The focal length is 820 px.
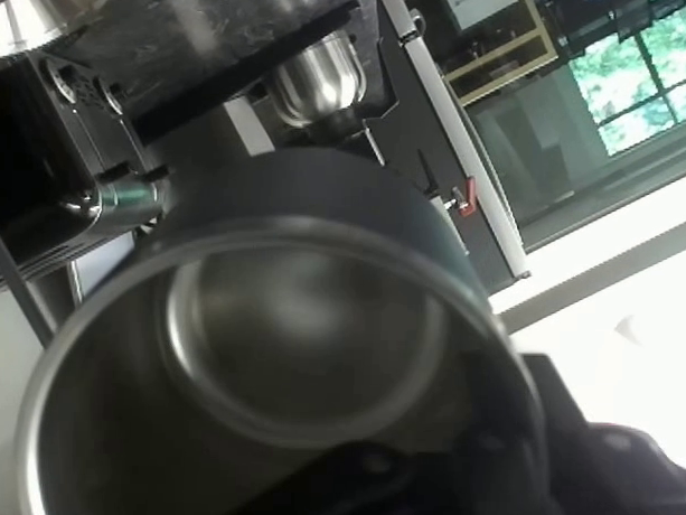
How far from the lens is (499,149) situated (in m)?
4.954

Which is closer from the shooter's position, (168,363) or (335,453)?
(335,453)

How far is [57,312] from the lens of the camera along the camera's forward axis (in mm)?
1148

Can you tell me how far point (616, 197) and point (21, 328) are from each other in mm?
4208

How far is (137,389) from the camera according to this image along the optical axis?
19.3 centimetres

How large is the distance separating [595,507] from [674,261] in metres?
4.300

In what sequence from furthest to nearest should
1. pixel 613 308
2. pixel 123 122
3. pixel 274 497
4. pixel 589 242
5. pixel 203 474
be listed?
pixel 589 242 > pixel 613 308 > pixel 123 122 > pixel 203 474 > pixel 274 497

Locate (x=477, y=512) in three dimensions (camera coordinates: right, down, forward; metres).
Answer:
(0.017, 0.031, 0.099)

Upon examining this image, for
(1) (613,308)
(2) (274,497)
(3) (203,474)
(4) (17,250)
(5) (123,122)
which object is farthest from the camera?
(1) (613,308)

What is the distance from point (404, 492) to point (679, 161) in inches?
194.96

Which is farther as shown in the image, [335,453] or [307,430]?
[307,430]

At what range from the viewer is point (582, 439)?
128mm

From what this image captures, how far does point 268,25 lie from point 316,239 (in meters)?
1.141

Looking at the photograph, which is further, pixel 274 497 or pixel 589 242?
pixel 589 242

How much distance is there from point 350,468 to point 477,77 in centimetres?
495.1

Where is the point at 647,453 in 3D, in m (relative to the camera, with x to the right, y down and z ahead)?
(0.047, 0.030, 0.123)

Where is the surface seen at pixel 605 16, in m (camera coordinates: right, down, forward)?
(1.468, -1.340, 4.639)

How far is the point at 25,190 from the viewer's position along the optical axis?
2.490 feet

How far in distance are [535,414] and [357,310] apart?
82mm

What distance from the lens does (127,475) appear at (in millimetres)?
183

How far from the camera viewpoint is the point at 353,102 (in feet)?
4.759

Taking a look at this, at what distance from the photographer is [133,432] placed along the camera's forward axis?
7.44 inches

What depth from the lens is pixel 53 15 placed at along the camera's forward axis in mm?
564
